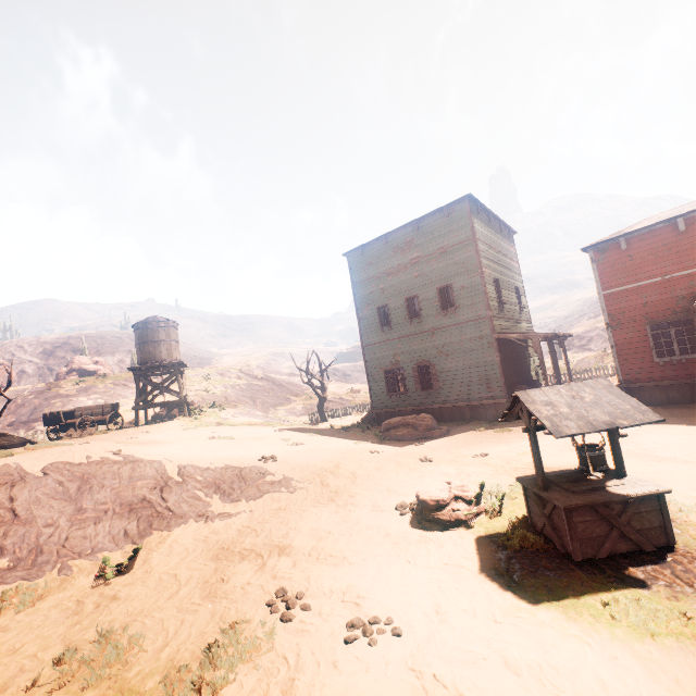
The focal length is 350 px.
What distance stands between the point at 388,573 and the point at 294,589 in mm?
1452

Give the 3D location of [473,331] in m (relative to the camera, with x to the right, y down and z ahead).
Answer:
(6.28, -0.84, 17.39)

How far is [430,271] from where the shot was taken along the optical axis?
61.7ft

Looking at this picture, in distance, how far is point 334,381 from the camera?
6272 centimetres

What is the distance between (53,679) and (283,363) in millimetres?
64647

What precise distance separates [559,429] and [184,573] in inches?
268

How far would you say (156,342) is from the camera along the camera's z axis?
69.9 feet

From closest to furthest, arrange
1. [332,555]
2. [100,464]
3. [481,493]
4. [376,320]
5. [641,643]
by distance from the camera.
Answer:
[641,643], [332,555], [481,493], [100,464], [376,320]

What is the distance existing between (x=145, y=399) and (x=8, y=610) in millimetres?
18115

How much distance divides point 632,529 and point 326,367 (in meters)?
25.0

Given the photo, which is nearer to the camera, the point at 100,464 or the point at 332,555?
the point at 332,555

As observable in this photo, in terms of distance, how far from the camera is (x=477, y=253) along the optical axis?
17.1 m

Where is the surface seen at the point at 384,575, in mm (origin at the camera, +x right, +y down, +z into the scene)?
(552, 3450, 5270)

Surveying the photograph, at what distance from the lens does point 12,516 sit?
7566 millimetres

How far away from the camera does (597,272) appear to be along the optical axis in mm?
15219

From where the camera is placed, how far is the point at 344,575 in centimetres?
543

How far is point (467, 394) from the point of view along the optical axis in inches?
696

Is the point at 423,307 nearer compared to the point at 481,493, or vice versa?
the point at 481,493

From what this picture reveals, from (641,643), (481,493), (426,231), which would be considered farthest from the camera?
(426,231)

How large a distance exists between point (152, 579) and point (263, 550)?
78.0 inches

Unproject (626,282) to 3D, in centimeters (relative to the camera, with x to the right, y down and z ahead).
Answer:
(1159, -273, 1446)

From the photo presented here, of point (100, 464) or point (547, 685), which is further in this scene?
point (100, 464)

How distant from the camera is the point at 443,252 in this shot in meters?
18.3
